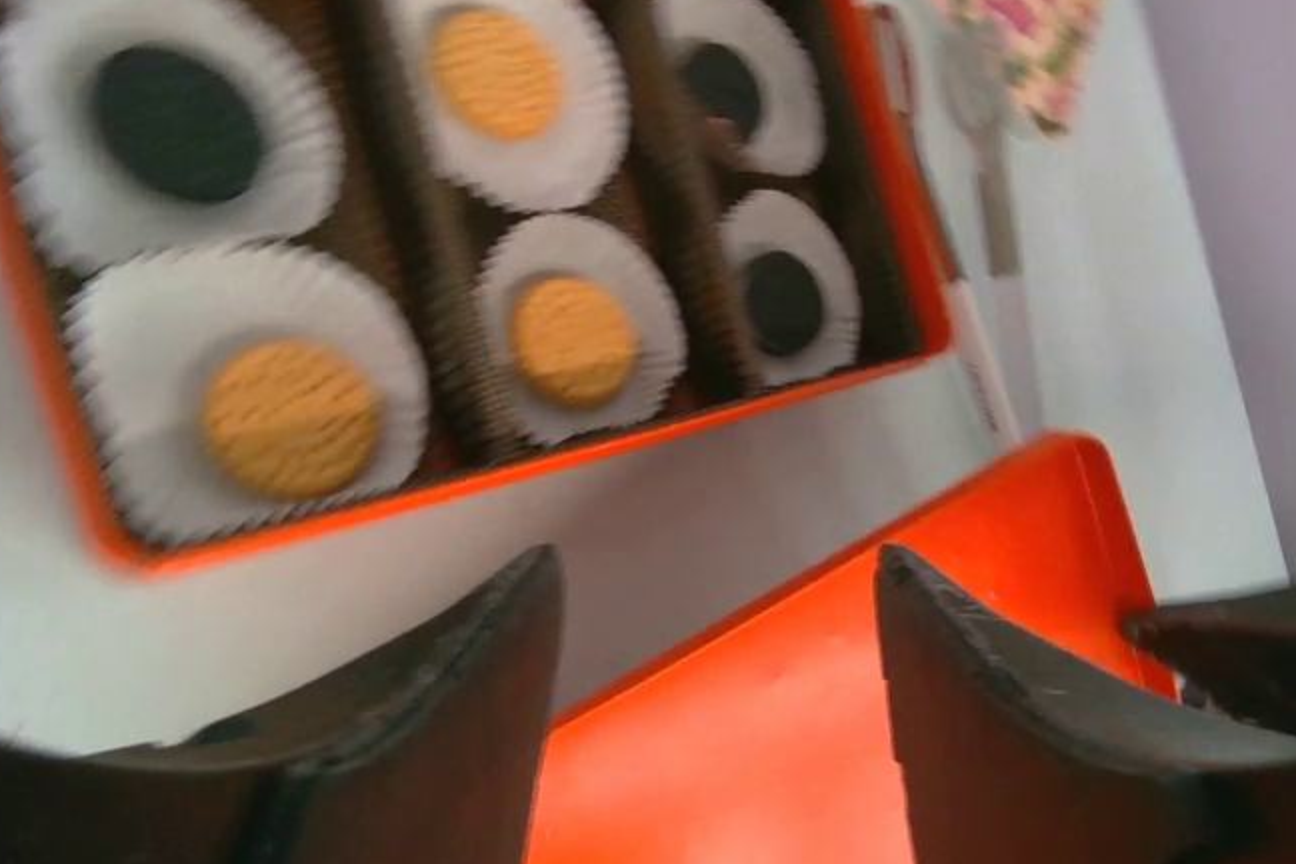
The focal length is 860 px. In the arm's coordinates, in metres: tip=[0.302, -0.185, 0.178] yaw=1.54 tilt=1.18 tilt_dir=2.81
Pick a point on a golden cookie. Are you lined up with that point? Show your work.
Golden cookie: pixel (289, 397)
Where the gripper would land if it went straight down: (419, 597)
Error right in the image ≈ -0.048 m
Error up in the image ≈ 0.057 m
Image right, in the arm's axes = (cos(yaw), sin(yaw)) = (cos(1.54), sin(1.54)) = (0.031, 1.000)
Image up, in the arm's axes = (-sin(yaw), cos(yaw)) = (-1.000, 0.031)
Move = error right × image right + error up × image up = -0.048 × (0.031, 1.000) + 0.057 × (-1.000, 0.031) = (-0.058, -0.046) m
Target = tip + move = (0.302, -0.185) + (-0.058, -0.046) = (0.244, -0.231) m
Distance to move = √((-0.058)² + (-0.046)²) = 0.074 m
Lined up (within 0.02 m)? 0.074 ≥ 0.02, so no
